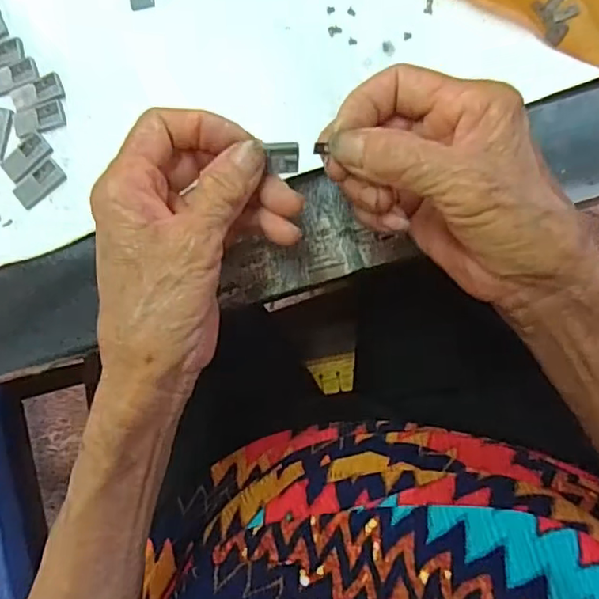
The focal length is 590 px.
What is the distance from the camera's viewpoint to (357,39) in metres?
0.31

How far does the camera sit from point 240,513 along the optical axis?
0.34 meters

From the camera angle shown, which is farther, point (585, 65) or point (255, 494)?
point (255, 494)

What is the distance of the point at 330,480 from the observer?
0.32 metres

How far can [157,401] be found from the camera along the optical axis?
224mm

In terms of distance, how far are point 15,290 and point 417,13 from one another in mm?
252

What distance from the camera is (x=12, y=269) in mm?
291

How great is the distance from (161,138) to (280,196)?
0.06m

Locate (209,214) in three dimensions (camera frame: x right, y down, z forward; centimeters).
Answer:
(-3.4, -3.2, 21.9)

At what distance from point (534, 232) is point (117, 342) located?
15.6 cm

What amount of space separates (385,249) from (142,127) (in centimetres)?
13.6

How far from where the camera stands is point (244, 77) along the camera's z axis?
12.03 inches

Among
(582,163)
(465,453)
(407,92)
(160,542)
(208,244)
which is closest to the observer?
(208,244)

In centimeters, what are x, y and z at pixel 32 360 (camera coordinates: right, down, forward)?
(-13.7, 3.1, 29.5)

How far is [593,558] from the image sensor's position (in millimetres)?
246

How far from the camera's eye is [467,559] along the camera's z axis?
0.25 meters

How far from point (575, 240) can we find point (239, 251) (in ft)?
0.51

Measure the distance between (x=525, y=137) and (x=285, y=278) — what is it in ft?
0.42

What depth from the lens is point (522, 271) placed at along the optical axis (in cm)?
22.6

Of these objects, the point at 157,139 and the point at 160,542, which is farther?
the point at 160,542

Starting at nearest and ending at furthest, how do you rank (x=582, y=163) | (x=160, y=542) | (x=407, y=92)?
(x=407, y=92) → (x=582, y=163) → (x=160, y=542)

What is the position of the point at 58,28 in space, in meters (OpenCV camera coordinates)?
(-0.130, -0.147, 0.307)

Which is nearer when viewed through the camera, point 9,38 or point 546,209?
point 546,209
